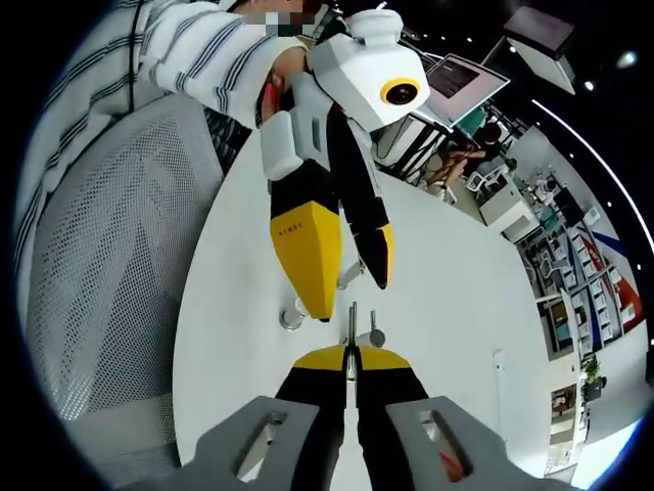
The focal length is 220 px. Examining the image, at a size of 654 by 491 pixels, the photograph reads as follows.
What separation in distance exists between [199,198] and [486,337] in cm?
60.1

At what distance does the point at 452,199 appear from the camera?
7.363ft

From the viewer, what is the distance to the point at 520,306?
0.542 meters

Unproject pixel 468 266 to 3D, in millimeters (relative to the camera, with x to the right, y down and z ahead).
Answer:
(316, 40, 470)

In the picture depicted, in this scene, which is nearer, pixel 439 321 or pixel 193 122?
pixel 193 122

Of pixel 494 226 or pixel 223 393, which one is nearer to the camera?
pixel 223 393

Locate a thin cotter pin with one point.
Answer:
[352,322]

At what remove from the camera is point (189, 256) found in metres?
0.241

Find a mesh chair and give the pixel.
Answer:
[113,276]

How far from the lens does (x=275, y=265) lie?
0.261 metres

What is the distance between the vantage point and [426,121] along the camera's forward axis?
1.428 ft

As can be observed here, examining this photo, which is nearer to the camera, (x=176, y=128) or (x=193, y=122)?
(x=176, y=128)

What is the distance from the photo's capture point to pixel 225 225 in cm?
25.6

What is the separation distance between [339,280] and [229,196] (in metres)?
0.200

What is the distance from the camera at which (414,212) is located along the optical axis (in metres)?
0.469

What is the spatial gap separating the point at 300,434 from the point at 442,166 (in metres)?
2.268

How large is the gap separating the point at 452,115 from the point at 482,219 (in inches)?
120.42

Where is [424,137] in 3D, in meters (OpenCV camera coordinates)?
(0.298, -0.402, 0.657)

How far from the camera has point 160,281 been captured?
0.604 feet
